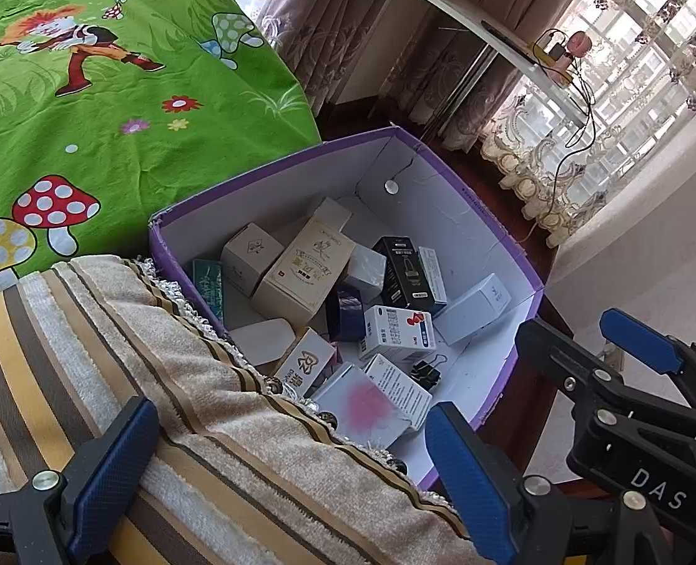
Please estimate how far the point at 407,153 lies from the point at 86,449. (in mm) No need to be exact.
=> 414 millimetres
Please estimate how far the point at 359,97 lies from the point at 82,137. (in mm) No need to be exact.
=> 1438 millimetres
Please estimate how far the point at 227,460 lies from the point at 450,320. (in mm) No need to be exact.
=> 351 millimetres
